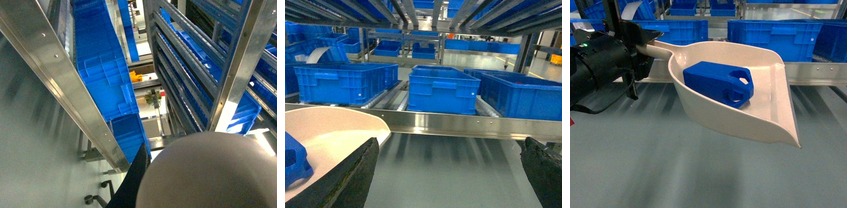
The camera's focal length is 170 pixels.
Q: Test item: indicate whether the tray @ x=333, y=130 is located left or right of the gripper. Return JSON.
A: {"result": "left"}
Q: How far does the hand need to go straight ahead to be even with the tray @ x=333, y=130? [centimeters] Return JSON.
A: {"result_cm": 19.6}
